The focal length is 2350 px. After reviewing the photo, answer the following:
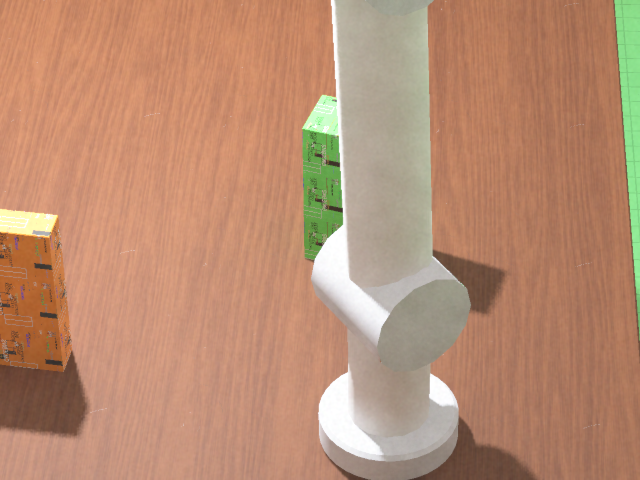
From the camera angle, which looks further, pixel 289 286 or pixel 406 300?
pixel 289 286

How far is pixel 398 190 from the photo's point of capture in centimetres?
203.5

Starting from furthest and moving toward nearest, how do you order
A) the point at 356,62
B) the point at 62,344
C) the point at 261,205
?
the point at 261,205, the point at 62,344, the point at 356,62

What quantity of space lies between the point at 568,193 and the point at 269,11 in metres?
0.485

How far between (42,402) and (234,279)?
26.0 centimetres

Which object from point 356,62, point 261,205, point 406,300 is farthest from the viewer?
point 261,205

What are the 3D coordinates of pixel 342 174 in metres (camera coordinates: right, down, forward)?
(0.020, -0.057, 2.063)

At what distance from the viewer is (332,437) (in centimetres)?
223.5

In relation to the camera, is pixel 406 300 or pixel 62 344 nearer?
pixel 406 300

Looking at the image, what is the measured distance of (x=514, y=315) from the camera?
7.920 ft

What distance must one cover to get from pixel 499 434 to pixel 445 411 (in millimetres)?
64

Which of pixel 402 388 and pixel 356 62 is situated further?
pixel 402 388

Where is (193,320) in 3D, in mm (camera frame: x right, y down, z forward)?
(-130, 83, 2412)

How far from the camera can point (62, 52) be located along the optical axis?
2776 mm

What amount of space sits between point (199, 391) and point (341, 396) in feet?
0.497

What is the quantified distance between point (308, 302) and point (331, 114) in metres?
0.198

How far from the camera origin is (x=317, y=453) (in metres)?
2.265

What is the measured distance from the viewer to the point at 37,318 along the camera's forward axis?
7.587 ft

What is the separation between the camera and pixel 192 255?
2.491 m

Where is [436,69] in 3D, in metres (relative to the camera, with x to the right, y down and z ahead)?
(0.136, -0.199, 2.744)

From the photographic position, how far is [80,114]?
268.3 cm

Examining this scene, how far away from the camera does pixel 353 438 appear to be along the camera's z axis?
7.317 feet

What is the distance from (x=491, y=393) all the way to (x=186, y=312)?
1.085 ft
